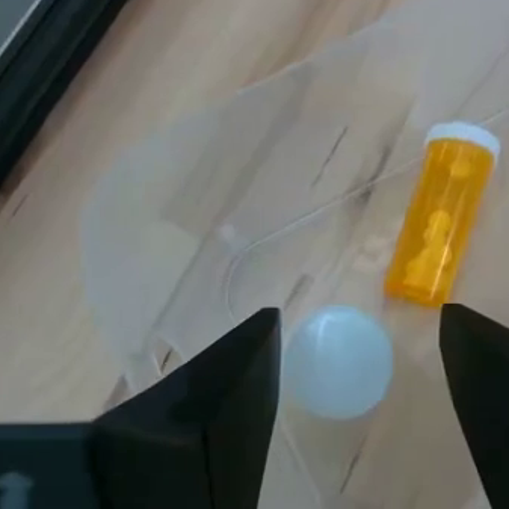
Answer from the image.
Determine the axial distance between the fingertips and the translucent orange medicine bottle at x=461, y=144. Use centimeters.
7.4cm.
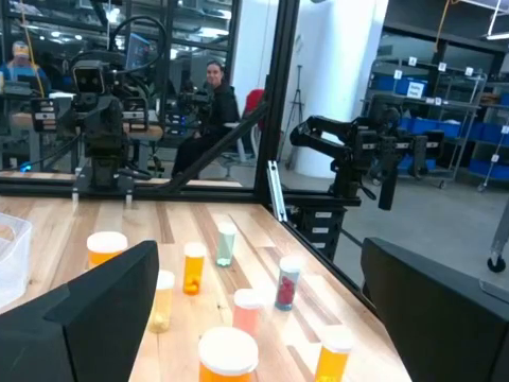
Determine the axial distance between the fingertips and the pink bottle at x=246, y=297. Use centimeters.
18.7cm.
